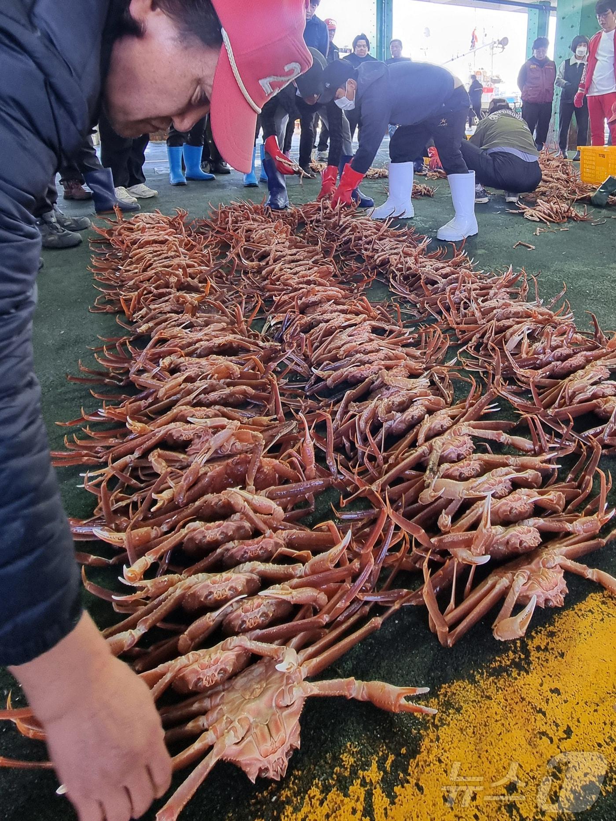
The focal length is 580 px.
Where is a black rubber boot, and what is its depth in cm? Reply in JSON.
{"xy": [275, 185], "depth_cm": 369.2}
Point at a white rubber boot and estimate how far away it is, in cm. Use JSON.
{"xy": [461, 209], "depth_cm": 298.9}
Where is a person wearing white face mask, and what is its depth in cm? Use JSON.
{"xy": [416, 124], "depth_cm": 321.0}
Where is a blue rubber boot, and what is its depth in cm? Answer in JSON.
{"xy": [105, 192], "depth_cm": 348.5}
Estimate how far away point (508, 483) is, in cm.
131.5
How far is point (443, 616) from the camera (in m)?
1.16
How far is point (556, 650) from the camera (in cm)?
114.1
